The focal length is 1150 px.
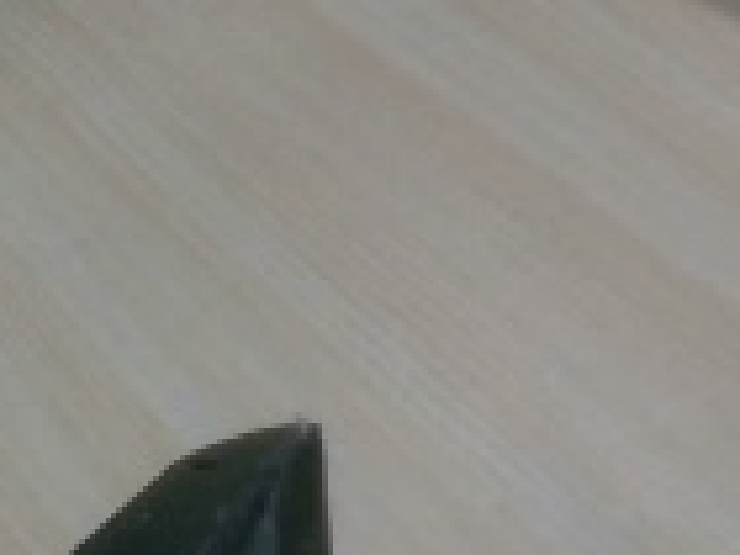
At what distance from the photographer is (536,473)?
0.562ft

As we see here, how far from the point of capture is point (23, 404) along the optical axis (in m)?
0.21

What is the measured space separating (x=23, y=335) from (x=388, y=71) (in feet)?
0.28

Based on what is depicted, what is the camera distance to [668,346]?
0.18 metres

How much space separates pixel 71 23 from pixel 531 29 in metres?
0.10

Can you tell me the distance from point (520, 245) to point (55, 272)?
0.280ft

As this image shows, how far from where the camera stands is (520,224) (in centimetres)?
20.6

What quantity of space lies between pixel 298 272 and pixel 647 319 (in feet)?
0.21

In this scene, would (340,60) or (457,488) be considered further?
(340,60)

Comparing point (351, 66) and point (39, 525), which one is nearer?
point (39, 525)

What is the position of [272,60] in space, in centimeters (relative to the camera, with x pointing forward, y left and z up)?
(25.5, 1.8, 4.4)

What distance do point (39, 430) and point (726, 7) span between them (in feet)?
0.50

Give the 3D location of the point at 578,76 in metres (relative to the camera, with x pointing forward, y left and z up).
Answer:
(0.228, -0.041, 0.040)

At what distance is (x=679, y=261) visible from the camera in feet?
0.63

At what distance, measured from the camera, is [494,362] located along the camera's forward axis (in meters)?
0.19

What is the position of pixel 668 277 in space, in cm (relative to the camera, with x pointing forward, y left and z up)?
(18.9, -5.0, 0.0)

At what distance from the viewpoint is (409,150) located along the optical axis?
0.23m

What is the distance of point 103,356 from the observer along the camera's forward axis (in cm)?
21.1

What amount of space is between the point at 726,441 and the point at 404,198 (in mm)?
80

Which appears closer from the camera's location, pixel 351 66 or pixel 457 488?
pixel 457 488

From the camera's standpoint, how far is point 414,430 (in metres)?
0.18
